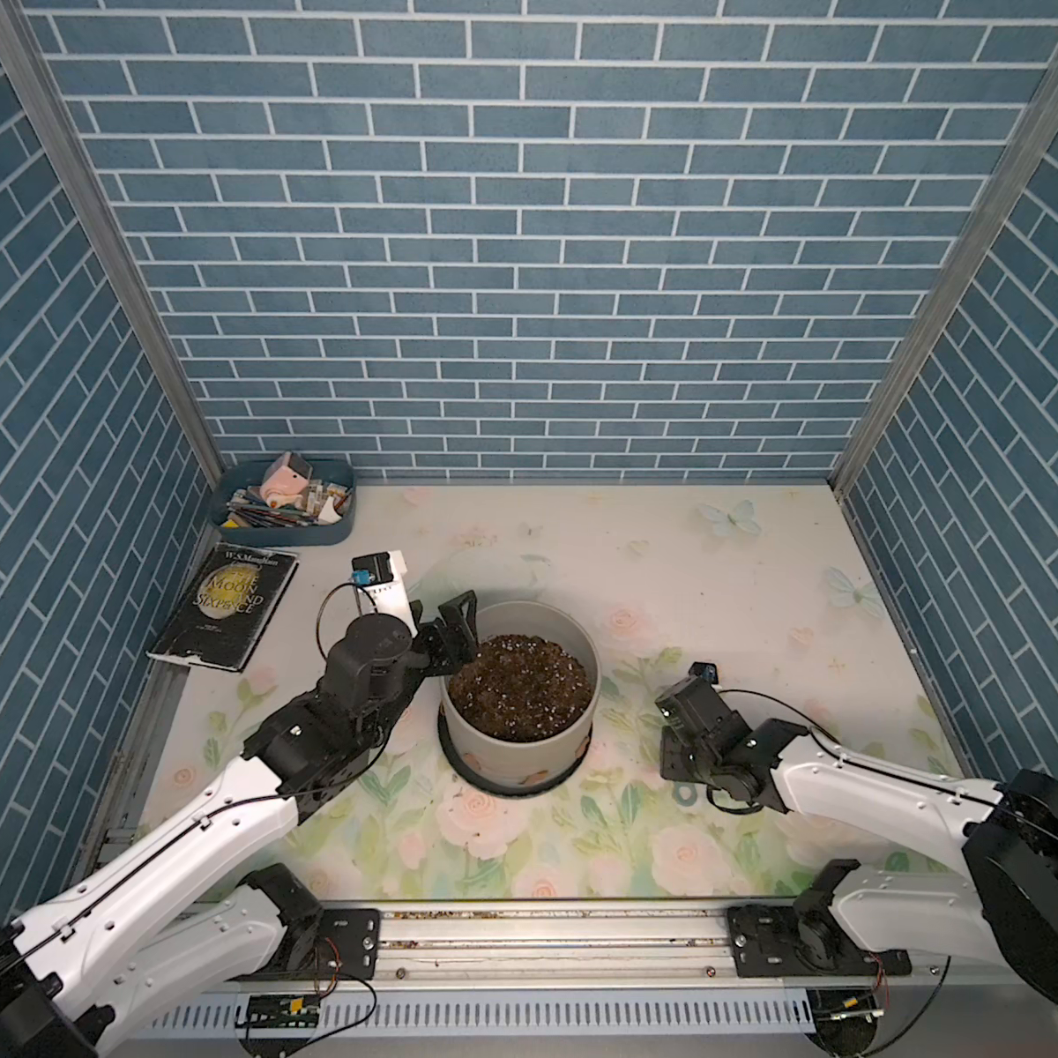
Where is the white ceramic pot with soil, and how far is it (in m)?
(525, 713), 0.827 m
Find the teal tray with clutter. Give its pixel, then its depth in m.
(286, 497), 1.130 m
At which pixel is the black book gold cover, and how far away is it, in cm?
(227, 605), 103.5 cm
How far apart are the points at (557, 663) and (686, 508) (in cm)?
48.4
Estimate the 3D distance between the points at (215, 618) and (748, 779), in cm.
80.6
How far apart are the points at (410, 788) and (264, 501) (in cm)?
56.8
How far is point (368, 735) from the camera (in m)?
0.587
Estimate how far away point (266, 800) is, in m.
0.495
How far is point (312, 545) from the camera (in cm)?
113.7
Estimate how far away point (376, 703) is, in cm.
56.3
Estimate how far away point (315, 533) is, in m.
1.128
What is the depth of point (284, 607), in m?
1.054
